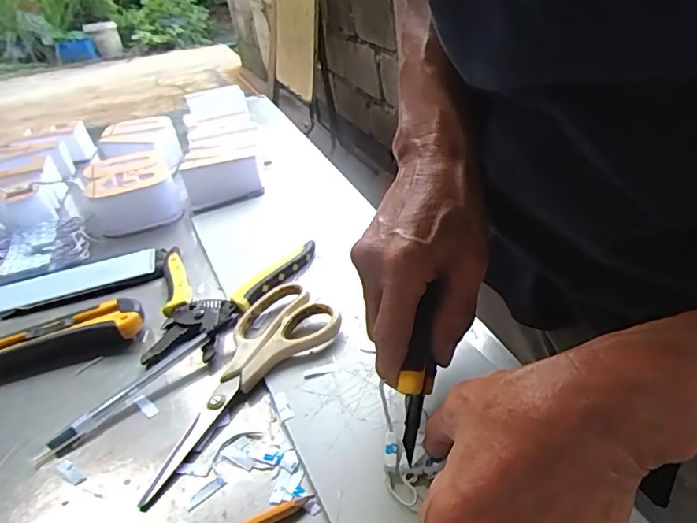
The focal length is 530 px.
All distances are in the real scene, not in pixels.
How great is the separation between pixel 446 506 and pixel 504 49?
23.4 centimetres

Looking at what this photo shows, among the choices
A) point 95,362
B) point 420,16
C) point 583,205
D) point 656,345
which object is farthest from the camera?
point 95,362

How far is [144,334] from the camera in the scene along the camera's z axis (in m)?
0.447

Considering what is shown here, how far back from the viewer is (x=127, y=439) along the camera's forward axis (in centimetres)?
35.8

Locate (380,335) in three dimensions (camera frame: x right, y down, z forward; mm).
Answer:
(20, 42, 294)

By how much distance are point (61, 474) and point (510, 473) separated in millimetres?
281

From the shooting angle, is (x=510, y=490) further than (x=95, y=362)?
No

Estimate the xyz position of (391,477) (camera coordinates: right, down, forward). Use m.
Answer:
(0.025, 0.122, 0.290)

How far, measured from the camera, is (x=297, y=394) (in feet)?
1.174

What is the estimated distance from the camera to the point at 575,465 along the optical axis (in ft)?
0.605

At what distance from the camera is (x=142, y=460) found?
34.1cm

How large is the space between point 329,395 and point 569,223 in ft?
0.623

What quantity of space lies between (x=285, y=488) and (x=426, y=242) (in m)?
0.162

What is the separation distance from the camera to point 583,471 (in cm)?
18.5

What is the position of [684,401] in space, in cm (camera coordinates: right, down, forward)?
(12.5, 5.2, 17.7)

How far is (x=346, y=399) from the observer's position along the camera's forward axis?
347mm

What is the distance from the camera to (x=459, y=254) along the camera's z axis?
0.956 feet

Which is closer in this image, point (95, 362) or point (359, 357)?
point (359, 357)

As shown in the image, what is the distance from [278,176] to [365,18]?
1698mm

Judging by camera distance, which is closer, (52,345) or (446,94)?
(446,94)

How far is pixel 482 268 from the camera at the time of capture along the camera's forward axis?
299 millimetres

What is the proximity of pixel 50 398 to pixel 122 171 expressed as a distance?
30.5 centimetres

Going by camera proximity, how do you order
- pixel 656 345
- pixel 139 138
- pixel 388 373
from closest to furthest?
pixel 656 345 → pixel 388 373 → pixel 139 138
